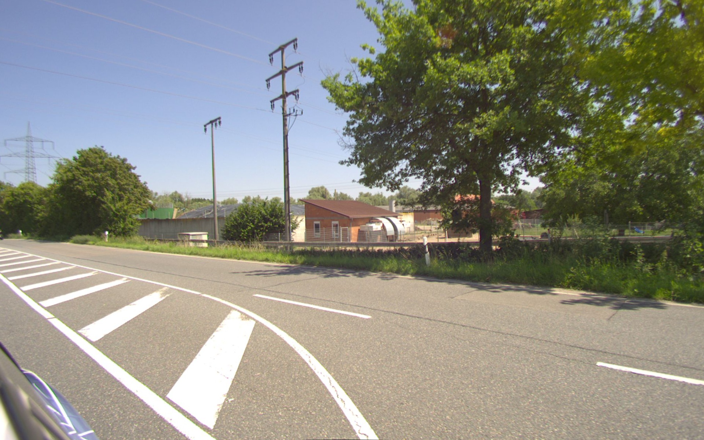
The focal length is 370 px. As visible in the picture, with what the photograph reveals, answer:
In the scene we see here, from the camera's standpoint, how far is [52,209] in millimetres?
44695

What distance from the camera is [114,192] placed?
35.4m

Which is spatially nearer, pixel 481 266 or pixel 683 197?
pixel 481 266

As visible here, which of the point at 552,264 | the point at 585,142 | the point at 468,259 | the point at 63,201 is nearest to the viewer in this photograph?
the point at 552,264

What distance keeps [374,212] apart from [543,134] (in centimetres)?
3212

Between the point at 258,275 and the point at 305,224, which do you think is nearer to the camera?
the point at 258,275

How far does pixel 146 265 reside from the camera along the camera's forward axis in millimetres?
14244

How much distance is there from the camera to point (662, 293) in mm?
6773

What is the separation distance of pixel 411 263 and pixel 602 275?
183 inches

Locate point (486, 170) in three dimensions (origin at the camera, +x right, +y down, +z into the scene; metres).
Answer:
(5.27, -1.77, 13.73)

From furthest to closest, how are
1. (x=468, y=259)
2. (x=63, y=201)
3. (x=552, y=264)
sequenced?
(x=63, y=201) → (x=468, y=259) → (x=552, y=264)

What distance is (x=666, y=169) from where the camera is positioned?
2930 cm

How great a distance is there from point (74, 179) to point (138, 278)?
3077 cm

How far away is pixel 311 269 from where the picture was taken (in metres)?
12.0

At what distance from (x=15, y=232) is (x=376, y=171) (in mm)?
61039

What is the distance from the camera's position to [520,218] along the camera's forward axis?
537 inches

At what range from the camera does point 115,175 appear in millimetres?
34339

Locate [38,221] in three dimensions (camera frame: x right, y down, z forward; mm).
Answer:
(-40346, 376, 47896)

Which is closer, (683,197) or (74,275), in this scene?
(74,275)

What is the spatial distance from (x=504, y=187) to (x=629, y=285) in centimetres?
1085

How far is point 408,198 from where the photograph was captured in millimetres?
15288

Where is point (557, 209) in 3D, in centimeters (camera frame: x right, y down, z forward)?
(1972, -80, 3424)

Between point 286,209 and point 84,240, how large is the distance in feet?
55.3
